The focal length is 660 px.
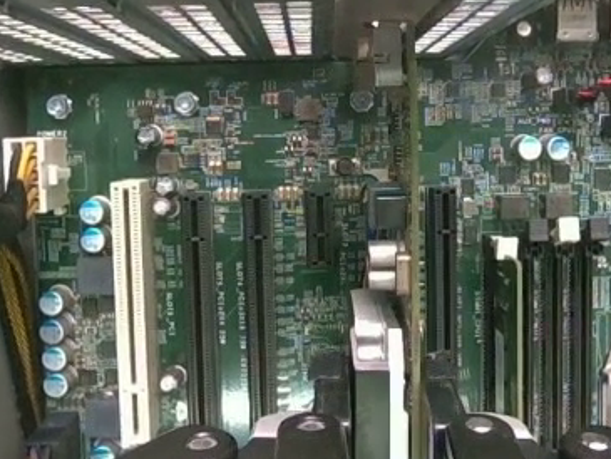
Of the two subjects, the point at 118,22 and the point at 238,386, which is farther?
the point at 238,386

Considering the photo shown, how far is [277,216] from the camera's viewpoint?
8.83 inches

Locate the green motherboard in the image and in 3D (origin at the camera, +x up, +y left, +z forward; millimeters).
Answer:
(265, 178), at (17, 13, 223)

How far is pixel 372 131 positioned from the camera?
220mm

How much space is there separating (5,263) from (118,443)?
0.07 m

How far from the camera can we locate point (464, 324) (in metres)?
0.23

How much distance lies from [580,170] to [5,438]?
0.684 feet

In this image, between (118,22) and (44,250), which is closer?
(118,22)

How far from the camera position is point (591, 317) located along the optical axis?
22.6 centimetres

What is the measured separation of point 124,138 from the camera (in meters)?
0.22

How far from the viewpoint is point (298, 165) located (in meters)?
0.22

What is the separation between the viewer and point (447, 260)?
219 mm

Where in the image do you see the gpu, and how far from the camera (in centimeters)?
[379, 429], 13.2 centimeters

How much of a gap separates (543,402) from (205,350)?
0.12m

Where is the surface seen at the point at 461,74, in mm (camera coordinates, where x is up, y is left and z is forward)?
(52, -53, 217)

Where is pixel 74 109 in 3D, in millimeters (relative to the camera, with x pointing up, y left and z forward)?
(40, 76, 220)

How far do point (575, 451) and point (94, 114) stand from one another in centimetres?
17.9

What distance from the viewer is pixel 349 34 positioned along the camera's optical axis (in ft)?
0.48
